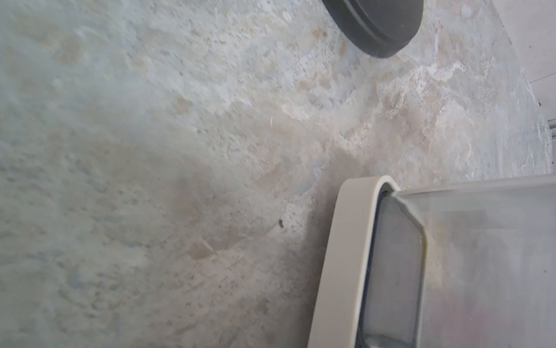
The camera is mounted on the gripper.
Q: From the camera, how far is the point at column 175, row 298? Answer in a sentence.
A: The image puts the point at column 175, row 298 at a depth of 8.7 cm.
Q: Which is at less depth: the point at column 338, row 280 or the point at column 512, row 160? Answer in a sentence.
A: Of the point at column 512, row 160 and the point at column 338, row 280, the one nearer the lens is the point at column 338, row 280.
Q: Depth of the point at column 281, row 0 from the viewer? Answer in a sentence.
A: The distance between the lens and the point at column 281, row 0 is 14.1 cm.
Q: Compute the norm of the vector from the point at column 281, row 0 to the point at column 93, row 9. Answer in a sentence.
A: The distance separating the point at column 281, row 0 and the point at column 93, row 9 is roughly 7.9 cm.
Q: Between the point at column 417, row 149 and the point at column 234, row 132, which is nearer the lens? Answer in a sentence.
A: In this photo, of the point at column 234, row 132 and the point at column 417, row 149, the one closer to the camera is the point at column 234, row 132.
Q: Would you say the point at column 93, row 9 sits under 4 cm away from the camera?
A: nope
